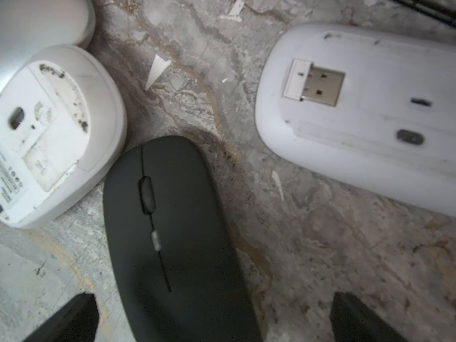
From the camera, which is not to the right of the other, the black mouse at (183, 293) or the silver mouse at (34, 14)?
The silver mouse
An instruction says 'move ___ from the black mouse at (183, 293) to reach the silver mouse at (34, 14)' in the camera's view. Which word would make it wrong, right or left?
Right
